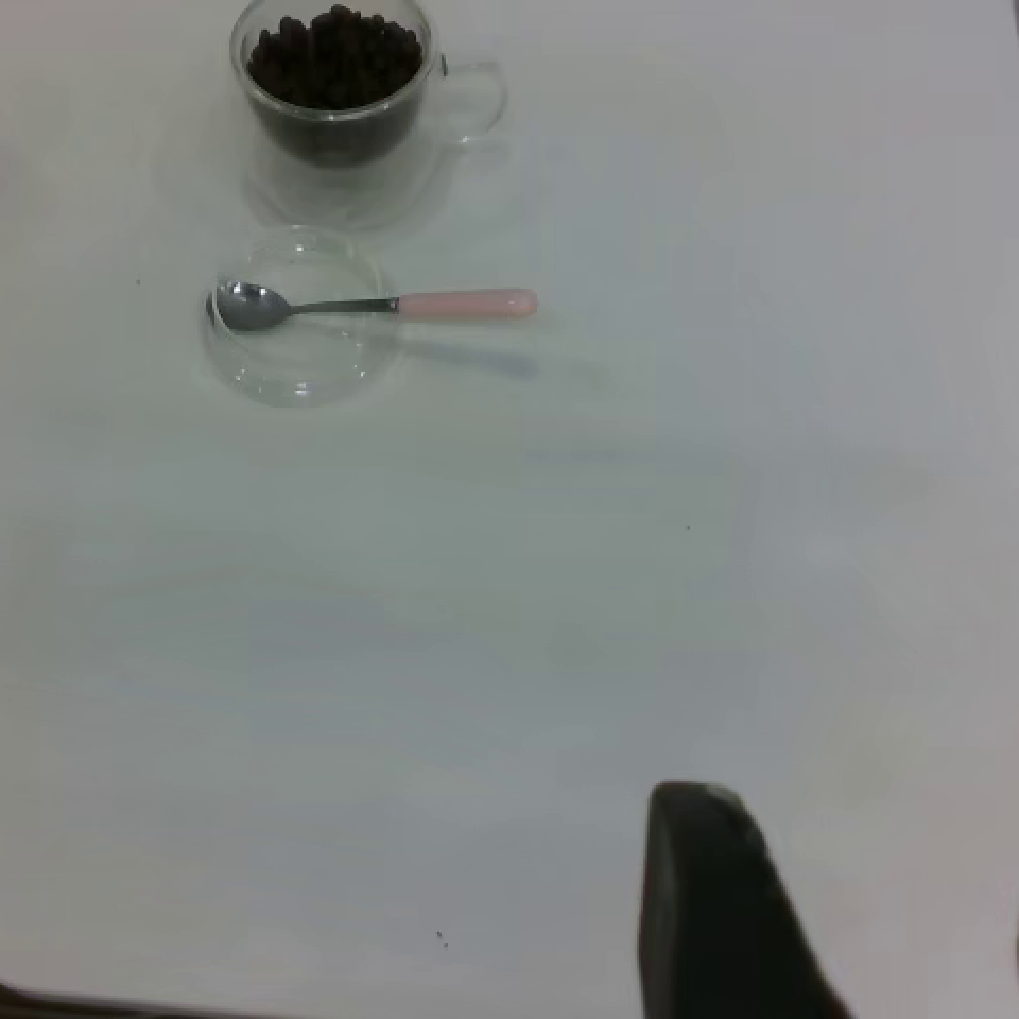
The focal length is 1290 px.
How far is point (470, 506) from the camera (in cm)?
52.8
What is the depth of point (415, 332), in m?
0.571
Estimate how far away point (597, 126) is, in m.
0.625
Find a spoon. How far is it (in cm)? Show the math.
Pixel: (249, 308)
Endpoints: (217, 306), (536, 306)
Apparent size = 536 - 217 = 319 px
True size ≈ 14.1 cm
Distance from the camera = focal length × true size / apparent size = 1290 × 14.1 / 319 = 57.0 cm
